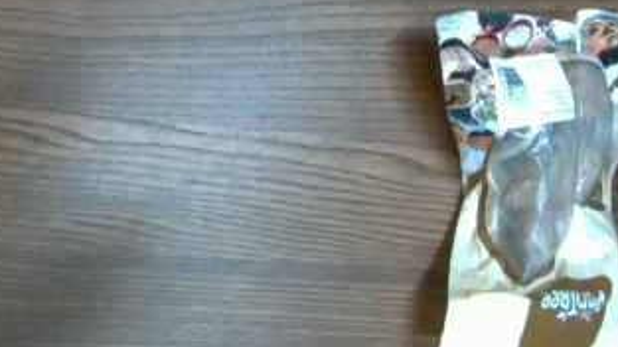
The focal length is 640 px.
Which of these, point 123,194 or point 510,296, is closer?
point 123,194

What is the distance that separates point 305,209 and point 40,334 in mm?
157

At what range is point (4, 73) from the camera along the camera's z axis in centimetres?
31.2

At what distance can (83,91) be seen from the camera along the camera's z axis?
32.6 centimetres

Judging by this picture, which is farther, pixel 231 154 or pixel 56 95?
pixel 231 154

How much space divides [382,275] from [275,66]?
0.450 feet

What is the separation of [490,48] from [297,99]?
11.1cm

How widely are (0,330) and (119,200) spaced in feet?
0.291

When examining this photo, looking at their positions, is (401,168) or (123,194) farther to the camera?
(401,168)

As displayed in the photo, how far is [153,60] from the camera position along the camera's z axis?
0.338m

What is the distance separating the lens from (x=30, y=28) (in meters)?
0.316

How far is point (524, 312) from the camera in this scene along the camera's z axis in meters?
0.379

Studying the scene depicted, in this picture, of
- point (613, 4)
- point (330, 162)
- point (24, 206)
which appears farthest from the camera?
point (613, 4)

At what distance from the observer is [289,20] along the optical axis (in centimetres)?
36.6

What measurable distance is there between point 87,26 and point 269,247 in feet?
0.508

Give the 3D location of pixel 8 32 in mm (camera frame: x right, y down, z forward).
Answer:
(-153, -72, 313)

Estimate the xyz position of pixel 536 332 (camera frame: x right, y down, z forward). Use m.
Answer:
(0.129, 0.091, 0.382)

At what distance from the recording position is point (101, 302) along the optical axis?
32.8cm

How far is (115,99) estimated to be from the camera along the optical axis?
331mm

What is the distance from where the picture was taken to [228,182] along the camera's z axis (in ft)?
1.156

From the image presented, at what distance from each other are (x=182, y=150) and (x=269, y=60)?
0.071 m

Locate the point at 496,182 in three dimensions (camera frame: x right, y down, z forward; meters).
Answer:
(0.110, 0.005, 0.395)

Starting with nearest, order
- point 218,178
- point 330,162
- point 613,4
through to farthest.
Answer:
point 218,178 < point 330,162 < point 613,4
